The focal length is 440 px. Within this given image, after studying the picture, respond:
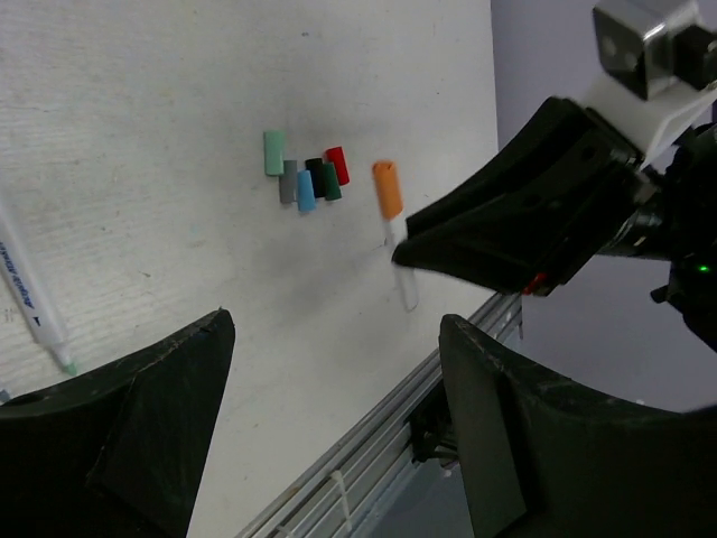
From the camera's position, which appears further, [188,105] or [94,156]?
[188,105]

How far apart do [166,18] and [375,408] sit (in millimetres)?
372

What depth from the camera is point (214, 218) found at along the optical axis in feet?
0.923

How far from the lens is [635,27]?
0.189m

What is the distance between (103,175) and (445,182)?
400mm

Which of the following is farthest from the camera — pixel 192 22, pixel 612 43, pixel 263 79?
pixel 263 79

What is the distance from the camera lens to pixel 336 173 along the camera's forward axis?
0.359 metres

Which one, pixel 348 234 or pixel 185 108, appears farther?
pixel 348 234

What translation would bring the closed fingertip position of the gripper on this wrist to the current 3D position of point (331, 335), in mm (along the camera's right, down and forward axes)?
(-11, 38, 234)

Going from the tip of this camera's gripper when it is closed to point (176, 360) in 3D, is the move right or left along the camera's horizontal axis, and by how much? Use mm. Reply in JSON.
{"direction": "left", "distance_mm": 36}

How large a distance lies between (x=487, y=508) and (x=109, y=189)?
0.742 feet

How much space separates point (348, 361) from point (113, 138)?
0.868 ft

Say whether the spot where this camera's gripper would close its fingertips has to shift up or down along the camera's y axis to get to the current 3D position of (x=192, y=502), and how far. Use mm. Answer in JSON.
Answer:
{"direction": "down", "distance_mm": 44}

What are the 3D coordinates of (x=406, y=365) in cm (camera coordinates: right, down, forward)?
(6.3, 10.4, 49.2)

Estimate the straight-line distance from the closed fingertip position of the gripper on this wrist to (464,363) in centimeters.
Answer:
5.0

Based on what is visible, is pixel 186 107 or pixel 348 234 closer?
pixel 186 107

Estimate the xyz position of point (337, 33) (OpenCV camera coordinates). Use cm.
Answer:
(-1.0, -19.9, 36.3)

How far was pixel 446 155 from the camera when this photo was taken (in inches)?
21.06

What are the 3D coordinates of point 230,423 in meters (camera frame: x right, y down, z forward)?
(-0.083, 0.103, 0.302)

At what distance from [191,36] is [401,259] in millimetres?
182

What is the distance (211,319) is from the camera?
0.439ft

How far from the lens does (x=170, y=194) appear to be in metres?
0.256

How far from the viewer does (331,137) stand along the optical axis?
1.199ft

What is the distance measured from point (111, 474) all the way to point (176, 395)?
0.029 m

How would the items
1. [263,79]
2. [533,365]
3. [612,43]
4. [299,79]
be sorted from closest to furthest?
[533,365] < [612,43] < [263,79] < [299,79]

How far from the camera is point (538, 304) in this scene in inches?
30.79

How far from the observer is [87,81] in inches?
8.54
